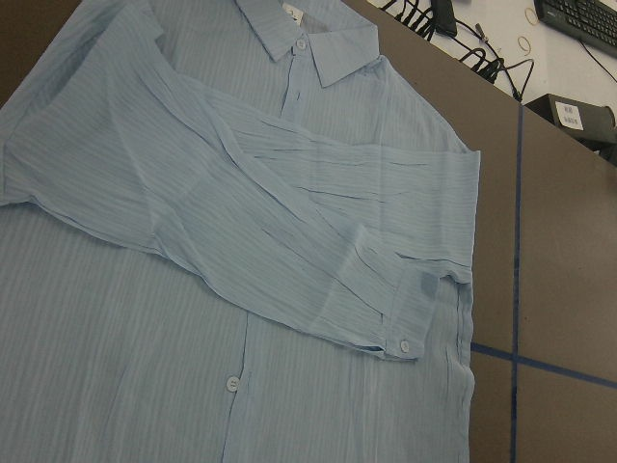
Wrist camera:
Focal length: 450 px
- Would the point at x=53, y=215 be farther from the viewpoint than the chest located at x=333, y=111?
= No.
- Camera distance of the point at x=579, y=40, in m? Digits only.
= 1.098
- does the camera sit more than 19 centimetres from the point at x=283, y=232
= Yes.
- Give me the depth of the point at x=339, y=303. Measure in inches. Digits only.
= 18.1
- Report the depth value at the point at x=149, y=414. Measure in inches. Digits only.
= 13.9
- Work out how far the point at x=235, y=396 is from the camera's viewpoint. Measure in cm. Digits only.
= 38.9
